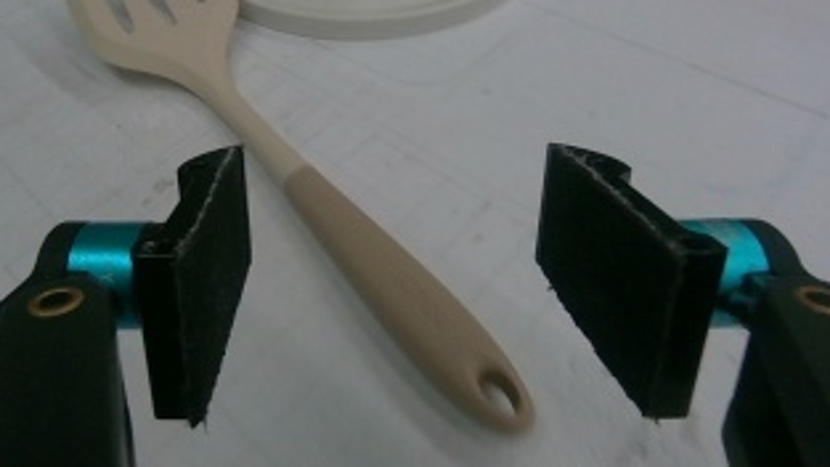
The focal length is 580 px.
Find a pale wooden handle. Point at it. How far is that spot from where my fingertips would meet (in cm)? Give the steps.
Where the fingertips would meet: pixel (381, 200), depth ≈ 11.2 cm
Pale wooden handle: pixel (446, 346), depth ≈ 16.8 cm
Forward = object depth - fingertip depth = 16.8 - 11.2 = 5.6 cm
Right of the fingertips ≈ 2.3 cm
Down from the fingertips ≈ 4.6 cm
Straight-line distance = sqrt(forward^2 + right^2 + down^2) = sqrt(5.6^2 + 2.3^2 + 4.6^2) = 7.6 cm
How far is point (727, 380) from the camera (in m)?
0.170
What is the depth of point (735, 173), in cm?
22.4
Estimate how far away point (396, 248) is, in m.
0.198
